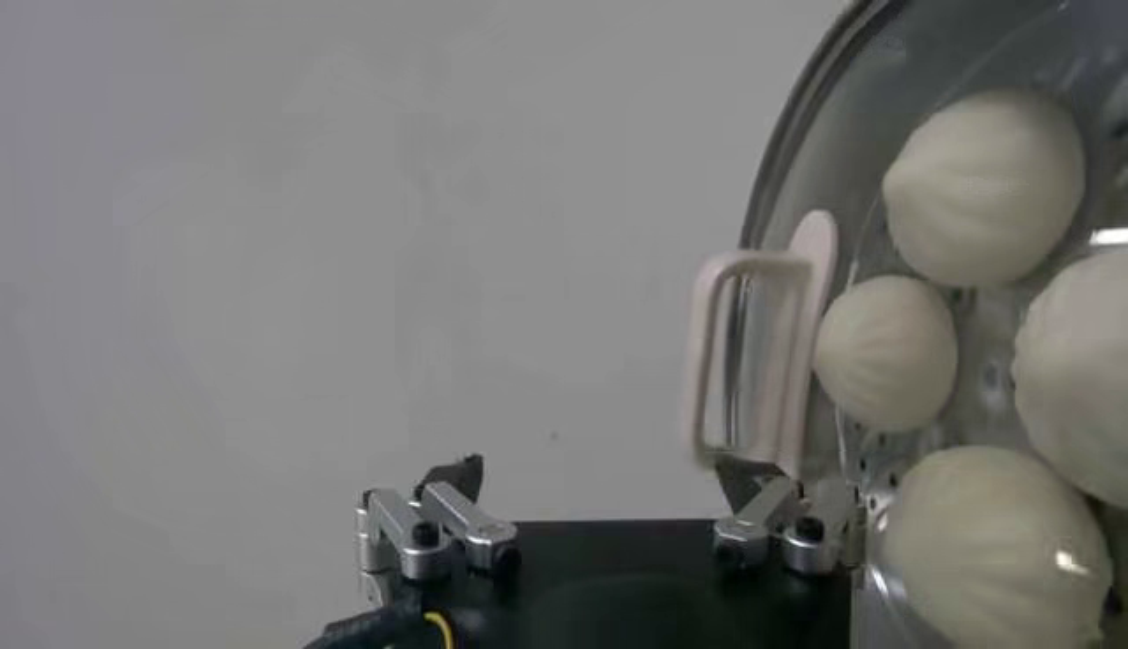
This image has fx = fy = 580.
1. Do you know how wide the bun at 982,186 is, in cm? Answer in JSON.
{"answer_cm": 6.6}
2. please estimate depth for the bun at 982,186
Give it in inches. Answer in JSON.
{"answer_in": 8.4}
